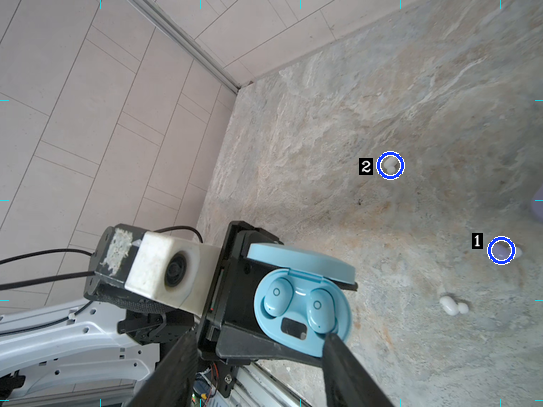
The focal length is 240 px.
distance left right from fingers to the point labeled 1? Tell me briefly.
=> 288 millimetres to the right.
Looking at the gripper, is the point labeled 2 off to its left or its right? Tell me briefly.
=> right
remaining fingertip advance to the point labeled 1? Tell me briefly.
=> About 162 millimetres along the axis.
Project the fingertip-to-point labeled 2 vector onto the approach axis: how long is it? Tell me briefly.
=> 322 millimetres in the pointing direction.
